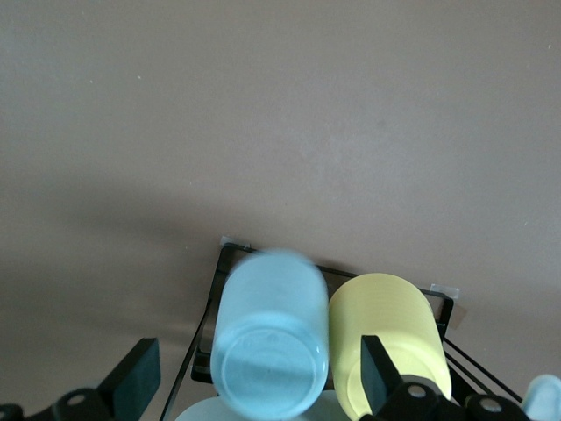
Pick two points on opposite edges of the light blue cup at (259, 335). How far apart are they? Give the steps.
Physical span: about 5.9 cm
Edge pixels: (215, 335), (327, 335)
Apparent span = 327 - 215 = 112 px
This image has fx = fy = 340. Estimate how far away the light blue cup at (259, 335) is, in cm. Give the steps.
Depth = focal length * physical span / apparent span = 340 * 5.9 / 112 = 17.9 cm
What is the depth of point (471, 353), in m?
0.346
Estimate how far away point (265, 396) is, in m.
0.174
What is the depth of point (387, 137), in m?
0.315
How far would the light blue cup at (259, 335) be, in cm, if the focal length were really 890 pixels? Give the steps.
Depth = focal length * physical span / apparent span = 890 * 5.9 / 112 = 46.9 cm
